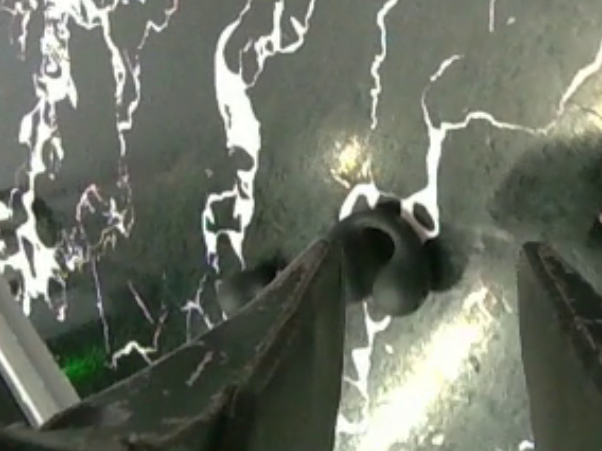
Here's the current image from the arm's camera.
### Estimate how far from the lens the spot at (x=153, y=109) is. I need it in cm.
Estimated at 24.6 cm.

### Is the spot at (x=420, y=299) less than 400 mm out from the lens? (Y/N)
Y

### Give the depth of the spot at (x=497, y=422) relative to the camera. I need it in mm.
Depth: 179 mm.

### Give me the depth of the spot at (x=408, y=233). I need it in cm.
Its depth is about 17.8 cm.

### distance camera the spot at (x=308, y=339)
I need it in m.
Maybe 0.113 m.

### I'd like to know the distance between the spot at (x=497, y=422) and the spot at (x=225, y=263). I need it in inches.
I get 3.7 in.

